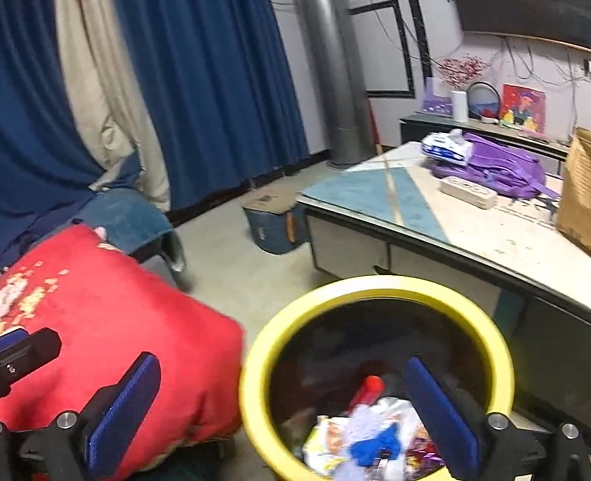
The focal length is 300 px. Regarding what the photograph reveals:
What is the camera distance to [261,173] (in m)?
2.223

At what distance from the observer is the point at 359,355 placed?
15.58 inches

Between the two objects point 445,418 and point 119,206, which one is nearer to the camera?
point 445,418

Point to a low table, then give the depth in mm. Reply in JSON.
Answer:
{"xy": [506, 241], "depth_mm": 511}

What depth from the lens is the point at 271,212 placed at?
1311mm

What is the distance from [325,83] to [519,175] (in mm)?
1746

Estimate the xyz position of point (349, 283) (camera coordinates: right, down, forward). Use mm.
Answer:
(69, 53, 372)

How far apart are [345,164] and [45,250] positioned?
215.2cm

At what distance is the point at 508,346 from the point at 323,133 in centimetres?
226.7

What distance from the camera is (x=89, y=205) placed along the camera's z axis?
127.2 centimetres

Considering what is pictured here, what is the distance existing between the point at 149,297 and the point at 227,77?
75.82 inches

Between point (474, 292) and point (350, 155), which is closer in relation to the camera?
point (474, 292)

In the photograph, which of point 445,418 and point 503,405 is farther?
point 503,405

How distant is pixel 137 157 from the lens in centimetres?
150.4

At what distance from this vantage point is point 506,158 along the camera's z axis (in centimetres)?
74.7

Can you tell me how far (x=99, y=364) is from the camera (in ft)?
0.735

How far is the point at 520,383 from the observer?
0.494 m

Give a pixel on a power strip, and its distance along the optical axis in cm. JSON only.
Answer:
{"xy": [469, 192], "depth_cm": 65.7}

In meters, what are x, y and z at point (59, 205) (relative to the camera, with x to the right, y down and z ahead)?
(-1.371, -0.249, 1.351)

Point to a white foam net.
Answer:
(362, 424)

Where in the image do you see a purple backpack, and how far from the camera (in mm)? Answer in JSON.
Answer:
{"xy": [506, 170], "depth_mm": 699}
